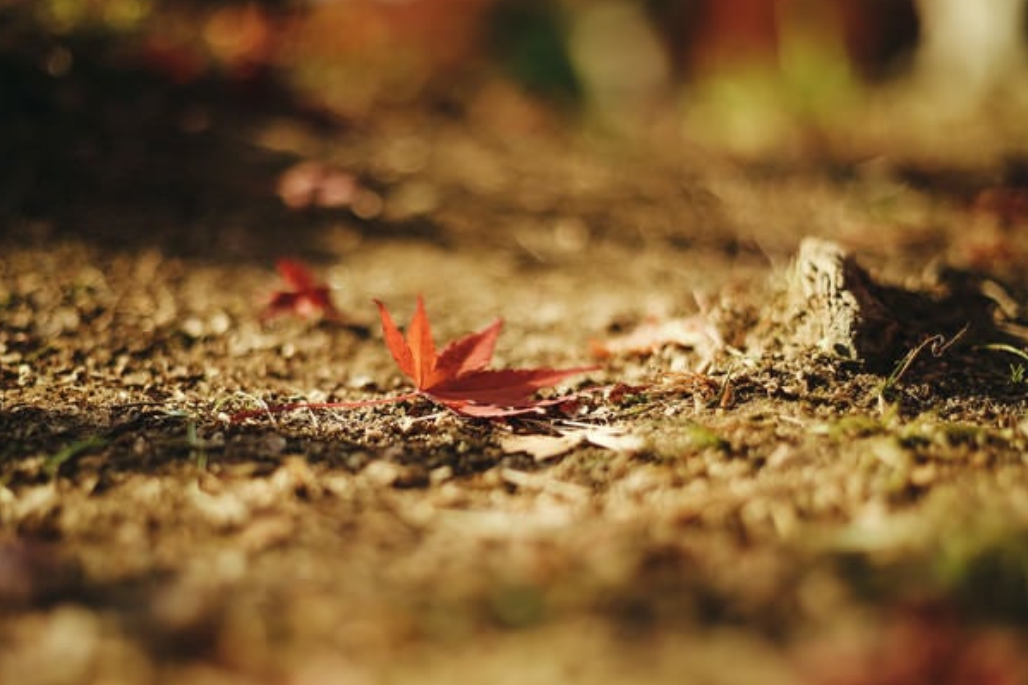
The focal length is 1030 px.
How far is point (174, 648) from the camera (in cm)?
14.1
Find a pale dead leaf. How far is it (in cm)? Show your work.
Position in the image: (543, 445)
Opposite edges: (501, 445), (584, 442)
Apparent size = sqrt((584 - 501)**2 + (445 - 442)**2) = 83 px
Actual size ~ 1.6 cm
Depth = focal length * actual size / apparent size = 1030 * 1.6 / 83 = 19.9 cm
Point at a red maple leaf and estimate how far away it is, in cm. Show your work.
Position in the image: (453, 373)
Opposite edges: (234, 414), (594, 369)
Apparent size = sqrt((594 - 234)**2 + (414 - 369)**2) = 363 px
Actual size ~ 7.3 cm
Depth = focal length * actual size / apparent size = 1030 * 7.3 / 363 = 20.7 cm
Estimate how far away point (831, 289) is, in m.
0.222
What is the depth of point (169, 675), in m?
0.137
